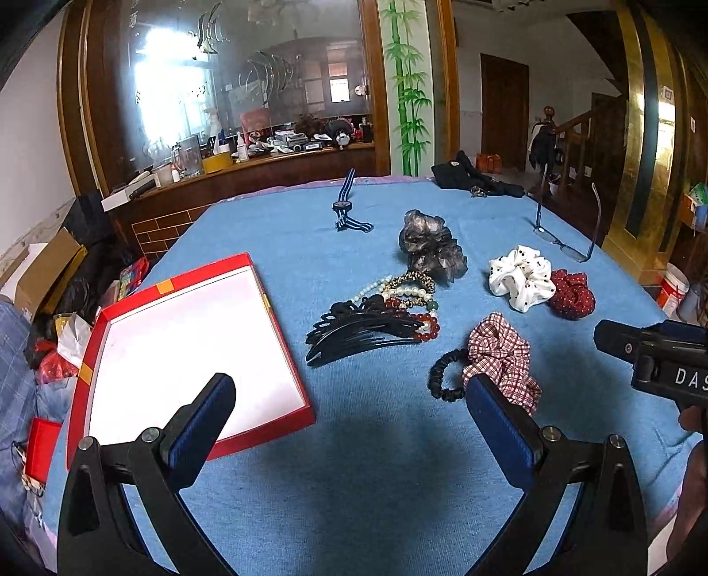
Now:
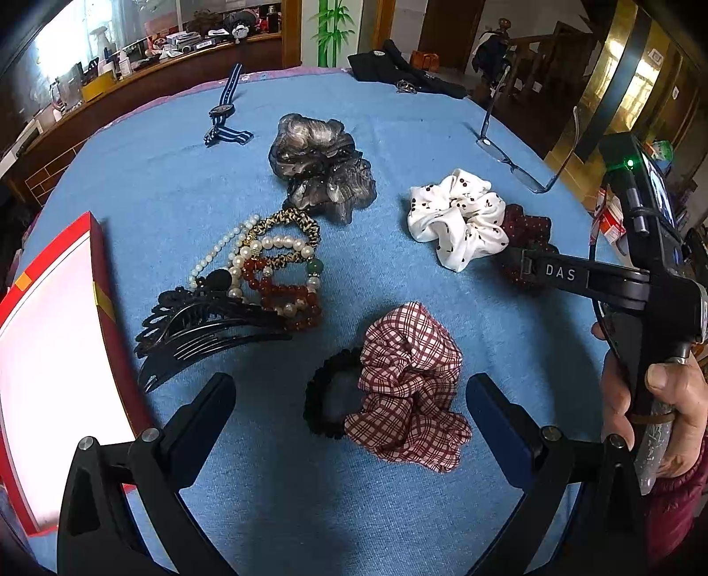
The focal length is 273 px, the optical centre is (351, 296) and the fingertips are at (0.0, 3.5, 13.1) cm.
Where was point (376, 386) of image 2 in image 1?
[480, 355]
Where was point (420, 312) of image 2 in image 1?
[502, 317]
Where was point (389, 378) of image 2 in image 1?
[487, 350]
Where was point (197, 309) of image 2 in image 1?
[359, 319]
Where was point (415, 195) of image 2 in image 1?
[492, 265]
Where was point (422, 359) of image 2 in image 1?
[506, 343]
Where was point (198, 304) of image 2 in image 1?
[361, 315]
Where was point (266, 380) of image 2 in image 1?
[402, 366]
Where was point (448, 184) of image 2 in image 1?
[513, 255]
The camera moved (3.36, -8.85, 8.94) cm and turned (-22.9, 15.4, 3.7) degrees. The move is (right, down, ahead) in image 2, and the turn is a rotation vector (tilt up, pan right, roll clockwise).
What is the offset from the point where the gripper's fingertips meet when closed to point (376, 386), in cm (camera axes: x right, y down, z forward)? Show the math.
In image 1: (480, 355)
Lens distortion: large, but it has little effect on this depth
With the camera's turn undone = (480, 355) rotated by (22.9, -15.4, -3.7) degrees = (398, 238)
Disparity in y = 238 − 386 = -148 px
Pixels from centre = 238 − 296 = -58 px
Depth = (focal length × move down − pixels from centre × move ahead) ÷ disparity = (273 × (-8.85) − (-58) × 8.94) ÷ (-148) = (-2416.05 − (-518.52)) ÷ (-148) = -1897.53 ÷ (-148) = 12.8 cm
Right of the camera ≈ 1.2 cm
Down from the camera ≈ 4.4 cm
From the fingertips = (right, down, depth) − fingertips = (1.2, 4.4, 12.8) − (0.0, 3.5, 13.1) = (1.2, 0.9, -0.3) cm
Between the fingers? yes
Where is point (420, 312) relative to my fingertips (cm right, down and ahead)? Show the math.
In image 1: (502, 317)
Lens distortion: large, but it has little effect on this depth
With the camera's turn undone = (502, 317) rotated by (22.9, -15.4, -3.7) degrees = (419, 200)
Disparity in y = 200 − 312 = -112 px
Pixels from centre = 200 − 296 = -96 px
Depth = (focal length × move down − pixels from centre × move ahead) ÷ disparity = (273 × (-8.85) − (-96) × 8.94) ÷ (-112) = (-2416.05 − (-858.24)) ÷ (-112) = -1557.81 ÷ (-112) = 13.9 cm
Right of the camera = (x − centre x) × depth ÷ focal length = (420 − 351) × 13.9 ÷ 273 = 3.5 cm
Down from the camera = (y − centre y) × depth ÷ focal length = (312 − 296) × 13.9 ÷ 273 = 0.8 cm
From the fingertips = (right, down, depth) − fingertips = (3.5, 0.8, 13.9) − (0.0, 3.5, 13.1) = (3.5, -2.7, 0.8) cm
Between the fingers? no
